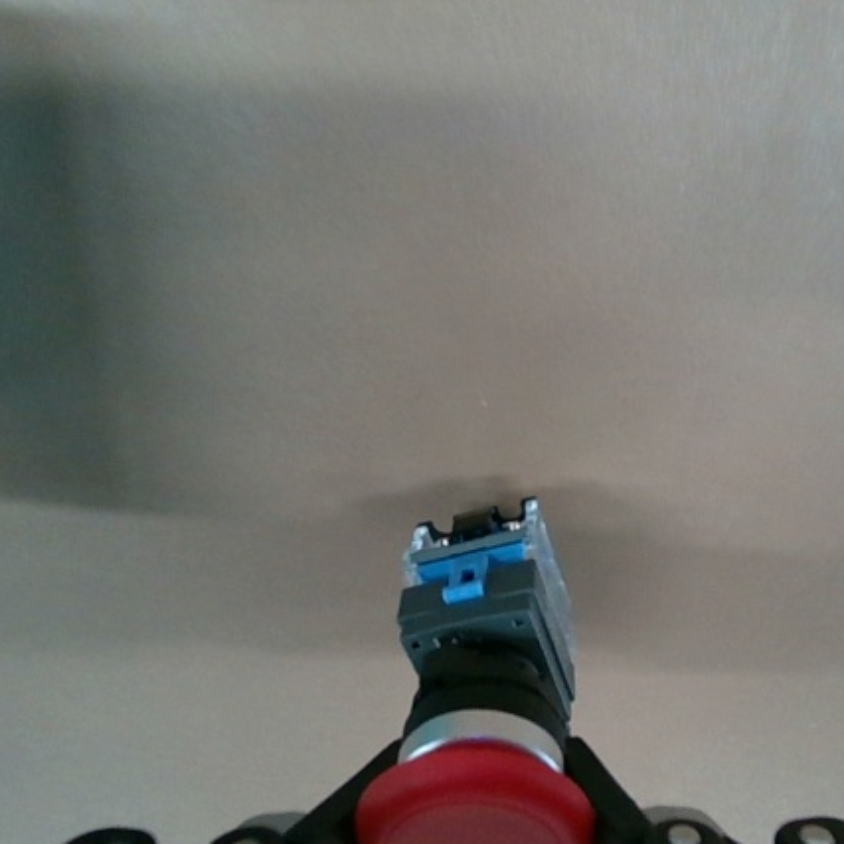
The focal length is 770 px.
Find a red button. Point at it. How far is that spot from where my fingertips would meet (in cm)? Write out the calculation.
Where the fingertips would meet: pixel (489, 772), depth ≈ 16.4 cm
Red button: pixel (477, 841), depth ≈ 12.1 cm
Ahead = object depth − fingertip depth = 12.1 − 16.4 = -4.3 cm
Right of the fingertips ≈ 0.1 cm
Down from the fingertips ≈ -0.6 cm
Straight-line distance = √(ahead² + right² + down²) = √((-4.3)² + 0.1² + (-0.6)²) = 4.3 cm
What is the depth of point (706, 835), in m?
0.111
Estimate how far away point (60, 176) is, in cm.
16.3
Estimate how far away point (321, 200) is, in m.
0.165
